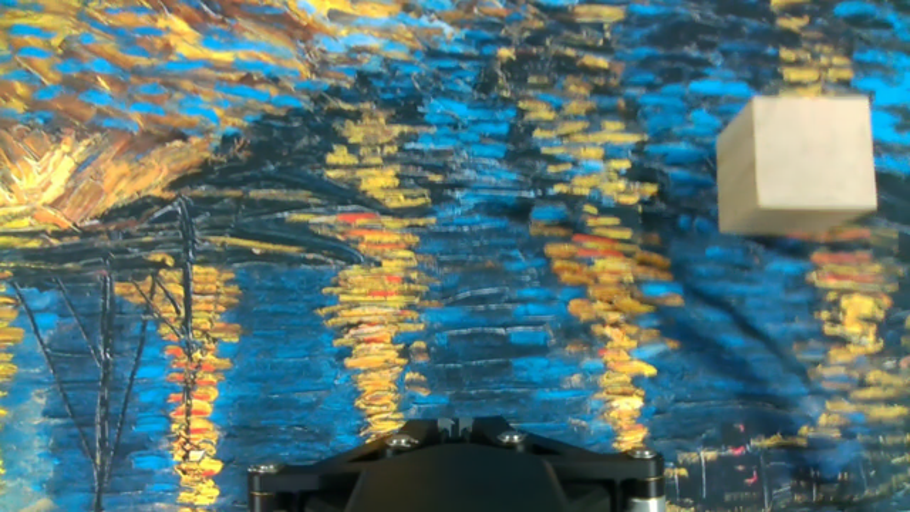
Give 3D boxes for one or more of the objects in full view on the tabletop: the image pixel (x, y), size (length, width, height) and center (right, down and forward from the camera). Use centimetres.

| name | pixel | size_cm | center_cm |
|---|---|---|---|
| wooden cube | [787, 164] | [6.2, 6.1, 6.0] | [18.1, -4.5, 35.3] |

